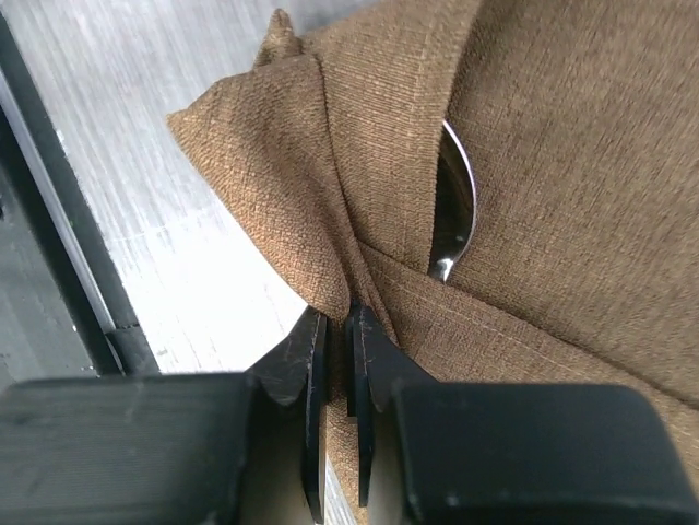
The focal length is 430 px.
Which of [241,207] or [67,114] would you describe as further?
[67,114]

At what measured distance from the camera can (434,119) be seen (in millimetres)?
111

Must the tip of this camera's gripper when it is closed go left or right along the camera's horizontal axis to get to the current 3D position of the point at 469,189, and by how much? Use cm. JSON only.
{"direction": "right", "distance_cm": 3.9}

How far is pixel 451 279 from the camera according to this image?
14.5 centimetres

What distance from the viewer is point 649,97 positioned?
116mm

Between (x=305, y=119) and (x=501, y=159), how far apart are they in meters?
0.060

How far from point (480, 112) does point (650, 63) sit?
0.045m

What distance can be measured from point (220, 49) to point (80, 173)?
9.0 centimetres

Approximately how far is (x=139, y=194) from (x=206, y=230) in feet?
0.116

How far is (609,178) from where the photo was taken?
0.124m

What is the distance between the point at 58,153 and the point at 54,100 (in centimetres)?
2.3

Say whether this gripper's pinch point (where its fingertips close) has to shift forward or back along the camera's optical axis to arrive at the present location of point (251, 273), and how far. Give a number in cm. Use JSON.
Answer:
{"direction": "forward", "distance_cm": 2.5}

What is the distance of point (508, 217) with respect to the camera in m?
0.135

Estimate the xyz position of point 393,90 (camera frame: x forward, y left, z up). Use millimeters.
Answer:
(114, -11, 46)

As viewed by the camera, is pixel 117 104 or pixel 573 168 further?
pixel 117 104

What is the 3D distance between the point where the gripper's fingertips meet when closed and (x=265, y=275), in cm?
4.1

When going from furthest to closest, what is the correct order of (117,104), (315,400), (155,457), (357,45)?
(117,104) > (357,45) > (315,400) > (155,457)

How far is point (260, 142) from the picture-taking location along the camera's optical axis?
0.115m

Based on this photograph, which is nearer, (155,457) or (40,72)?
(155,457)

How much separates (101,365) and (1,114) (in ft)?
0.423

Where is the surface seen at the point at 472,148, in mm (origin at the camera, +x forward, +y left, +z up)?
(131, -37, 35)

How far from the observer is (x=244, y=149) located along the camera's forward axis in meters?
0.113

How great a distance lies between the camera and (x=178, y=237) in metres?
0.181

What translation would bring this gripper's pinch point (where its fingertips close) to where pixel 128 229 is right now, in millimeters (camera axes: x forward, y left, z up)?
(39, 96, 33)

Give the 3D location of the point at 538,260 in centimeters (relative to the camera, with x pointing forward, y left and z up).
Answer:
(13.6, -6.0, 0.0)

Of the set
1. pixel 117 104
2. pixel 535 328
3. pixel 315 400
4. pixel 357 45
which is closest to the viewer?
pixel 315 400

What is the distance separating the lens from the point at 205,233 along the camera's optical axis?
17.6cm
